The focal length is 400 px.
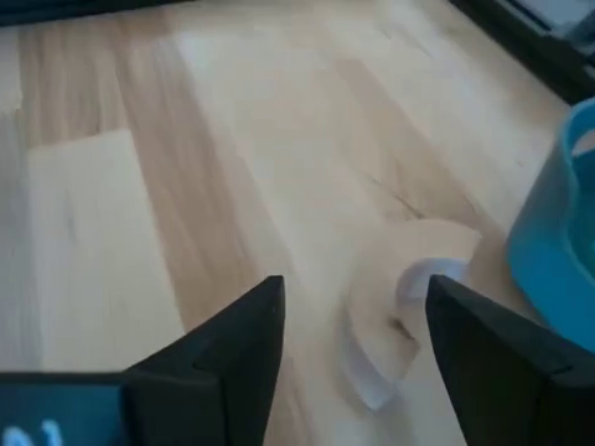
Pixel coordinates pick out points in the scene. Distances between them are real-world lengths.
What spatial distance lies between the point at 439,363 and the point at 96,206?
0.552ft

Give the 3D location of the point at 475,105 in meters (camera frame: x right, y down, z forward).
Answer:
(0.118, -0.078, 0.259)

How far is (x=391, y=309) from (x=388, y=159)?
0.331 feet

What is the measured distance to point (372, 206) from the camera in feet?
0.661

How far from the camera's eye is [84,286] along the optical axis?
16.7 centimetres

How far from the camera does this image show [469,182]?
0.705ft

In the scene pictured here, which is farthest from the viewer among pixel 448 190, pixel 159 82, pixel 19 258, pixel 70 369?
pixel 159 82

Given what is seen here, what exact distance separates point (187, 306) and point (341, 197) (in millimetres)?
91

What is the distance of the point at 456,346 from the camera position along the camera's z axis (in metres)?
0.083

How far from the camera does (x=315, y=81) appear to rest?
0.871 feet

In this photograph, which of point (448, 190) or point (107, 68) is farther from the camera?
point (107, 68)

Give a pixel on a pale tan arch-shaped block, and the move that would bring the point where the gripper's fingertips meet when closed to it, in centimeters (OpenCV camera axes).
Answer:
(394,335), offset (2.1, 2.2, 3.7)

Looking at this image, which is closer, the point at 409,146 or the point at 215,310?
the point at 215,310

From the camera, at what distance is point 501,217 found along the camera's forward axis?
200mm

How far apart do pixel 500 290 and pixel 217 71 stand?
214mm

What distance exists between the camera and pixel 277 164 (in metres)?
0.216

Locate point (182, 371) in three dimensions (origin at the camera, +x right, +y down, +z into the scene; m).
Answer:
(-0.017, 0.021, 0.058)

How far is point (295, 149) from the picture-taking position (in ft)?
0.735
